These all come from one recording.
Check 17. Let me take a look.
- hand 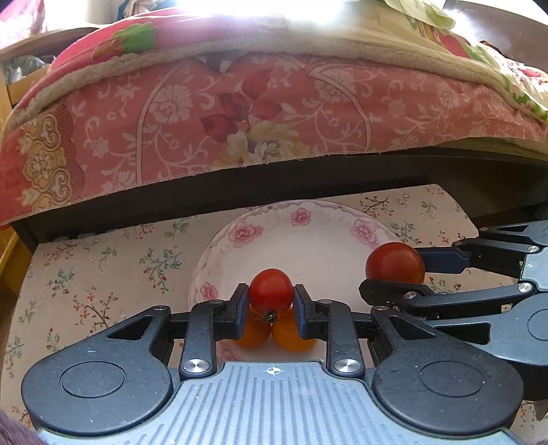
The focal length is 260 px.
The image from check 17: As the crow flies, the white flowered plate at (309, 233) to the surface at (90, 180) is 9.4 inches.
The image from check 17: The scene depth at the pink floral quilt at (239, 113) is 9.0 inches.
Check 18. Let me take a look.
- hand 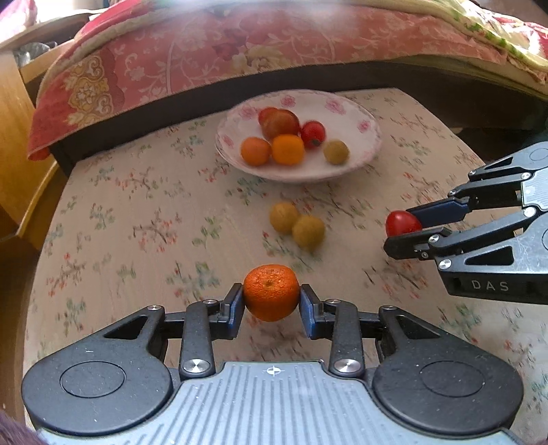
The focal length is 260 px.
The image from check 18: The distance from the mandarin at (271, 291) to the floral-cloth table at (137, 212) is 7.4 inches.
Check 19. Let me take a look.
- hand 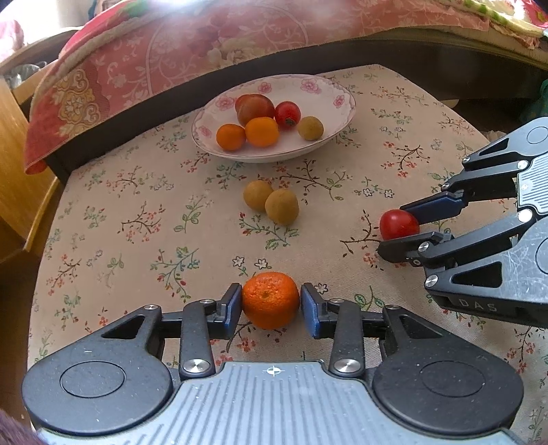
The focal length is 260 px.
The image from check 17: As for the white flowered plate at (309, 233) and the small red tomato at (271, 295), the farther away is the white flowered plate.
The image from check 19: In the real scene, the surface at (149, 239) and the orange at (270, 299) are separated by 5.8 inches, point to point.
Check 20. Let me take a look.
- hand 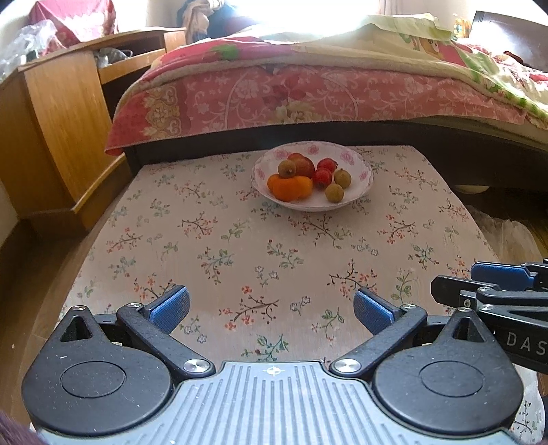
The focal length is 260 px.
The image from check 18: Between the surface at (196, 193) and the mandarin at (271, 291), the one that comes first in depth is the mandarin at (271, 291).
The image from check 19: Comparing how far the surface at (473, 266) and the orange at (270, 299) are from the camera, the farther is the orange at (270, 299).
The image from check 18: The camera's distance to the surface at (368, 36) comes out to 11.8 inches.
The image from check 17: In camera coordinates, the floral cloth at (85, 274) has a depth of 8.7 inches.
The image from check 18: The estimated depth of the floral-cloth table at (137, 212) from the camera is 9.7 inches.
